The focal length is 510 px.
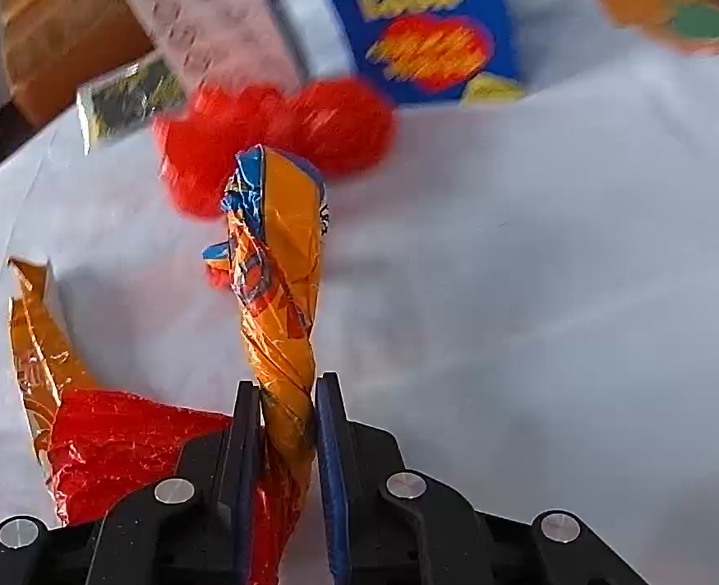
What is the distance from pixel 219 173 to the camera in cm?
16.7

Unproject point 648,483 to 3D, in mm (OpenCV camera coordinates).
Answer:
(74, 47, 106)

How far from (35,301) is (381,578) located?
0.18 m

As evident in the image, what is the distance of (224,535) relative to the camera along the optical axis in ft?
0.23

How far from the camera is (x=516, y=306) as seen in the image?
0.14 metres

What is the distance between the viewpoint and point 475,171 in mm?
179

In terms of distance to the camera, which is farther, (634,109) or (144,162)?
(144,162)

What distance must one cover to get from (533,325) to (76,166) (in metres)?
0.26

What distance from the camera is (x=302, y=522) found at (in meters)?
0.12

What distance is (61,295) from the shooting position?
20.5cm

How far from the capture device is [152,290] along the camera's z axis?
192mm

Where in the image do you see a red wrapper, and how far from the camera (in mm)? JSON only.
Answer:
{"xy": [115, 443], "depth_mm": 107}

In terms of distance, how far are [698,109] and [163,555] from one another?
0.720 feet

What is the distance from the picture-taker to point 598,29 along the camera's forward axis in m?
0.20

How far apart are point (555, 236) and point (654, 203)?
0.04 metres

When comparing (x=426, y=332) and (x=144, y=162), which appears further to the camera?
(x=144, y=162)

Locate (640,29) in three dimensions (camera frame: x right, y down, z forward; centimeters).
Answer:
(13.8, -11.8, 18.9)

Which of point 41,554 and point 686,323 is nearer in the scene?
point 41,554
